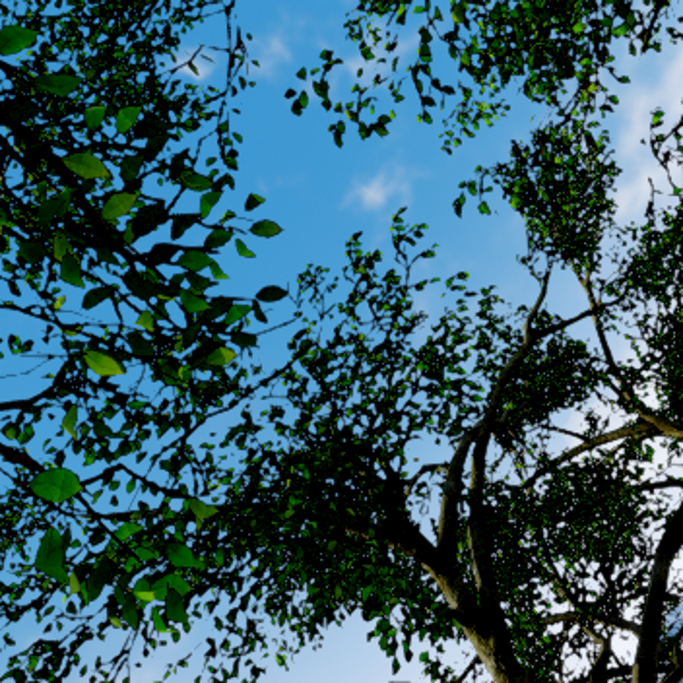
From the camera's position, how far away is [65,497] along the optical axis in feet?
6.10

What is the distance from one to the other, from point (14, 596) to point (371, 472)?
513 cm

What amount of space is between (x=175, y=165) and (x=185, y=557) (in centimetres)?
153

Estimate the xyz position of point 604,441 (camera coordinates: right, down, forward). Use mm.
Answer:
(8212, 3003, 19125)

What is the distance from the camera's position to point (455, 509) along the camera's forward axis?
427 inches

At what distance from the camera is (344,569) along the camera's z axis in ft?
20.5

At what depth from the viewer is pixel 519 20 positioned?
397 centimetres

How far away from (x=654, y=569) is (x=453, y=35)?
607cm

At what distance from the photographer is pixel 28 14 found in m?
8.67

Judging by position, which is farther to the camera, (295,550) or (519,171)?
(519,171)

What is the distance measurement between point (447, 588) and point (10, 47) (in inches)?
368

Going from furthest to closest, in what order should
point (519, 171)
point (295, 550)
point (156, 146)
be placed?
point (519, 171) → point (295, 550) → point (156, 146)

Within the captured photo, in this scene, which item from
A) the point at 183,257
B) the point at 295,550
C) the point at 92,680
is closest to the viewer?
the point at 183,257

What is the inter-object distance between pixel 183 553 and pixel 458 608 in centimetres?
760

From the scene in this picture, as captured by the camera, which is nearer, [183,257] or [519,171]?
[183,257]

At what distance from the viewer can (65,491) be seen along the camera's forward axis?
187 cm

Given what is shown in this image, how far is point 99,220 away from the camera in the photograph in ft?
7.27

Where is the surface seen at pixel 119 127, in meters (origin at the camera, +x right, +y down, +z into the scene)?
(-0.77, -0.76, 2.17)

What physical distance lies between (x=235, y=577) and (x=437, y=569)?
3078mm

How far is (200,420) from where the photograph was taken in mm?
6140

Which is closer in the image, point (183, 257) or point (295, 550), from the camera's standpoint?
point (183, 257)

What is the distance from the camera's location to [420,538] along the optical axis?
10.3 meters

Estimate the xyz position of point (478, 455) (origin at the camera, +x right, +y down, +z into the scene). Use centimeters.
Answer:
(224, 175, 1016)
